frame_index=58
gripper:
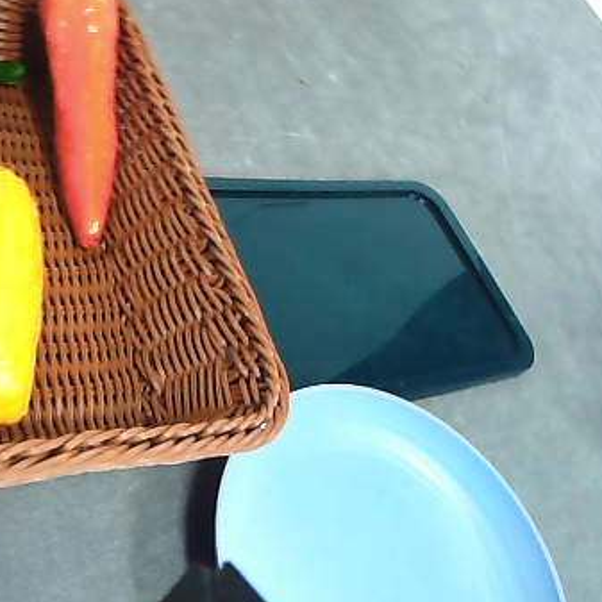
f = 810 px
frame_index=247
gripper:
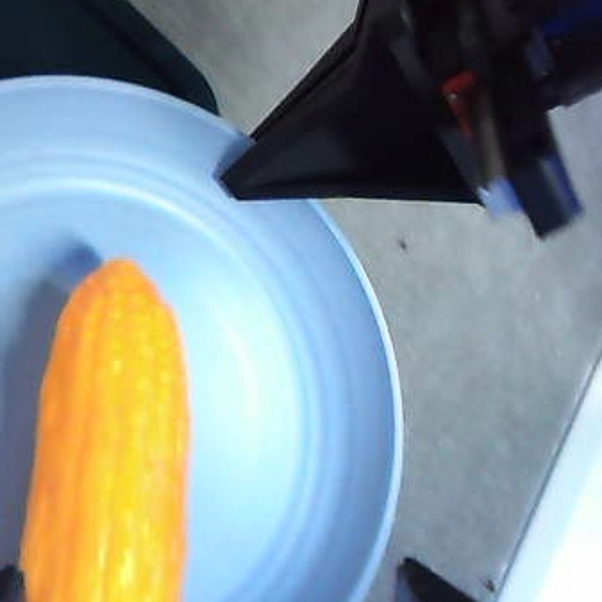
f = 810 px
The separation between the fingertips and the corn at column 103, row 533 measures 98 millimetres.
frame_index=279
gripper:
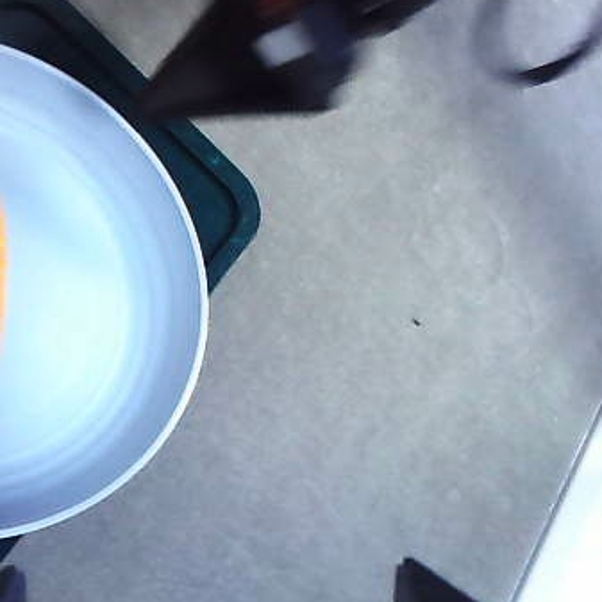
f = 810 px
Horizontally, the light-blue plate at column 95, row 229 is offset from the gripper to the left.
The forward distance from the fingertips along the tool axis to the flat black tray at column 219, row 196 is 305 millimetres.
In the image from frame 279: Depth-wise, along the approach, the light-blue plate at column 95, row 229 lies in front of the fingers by 266 millimetres.
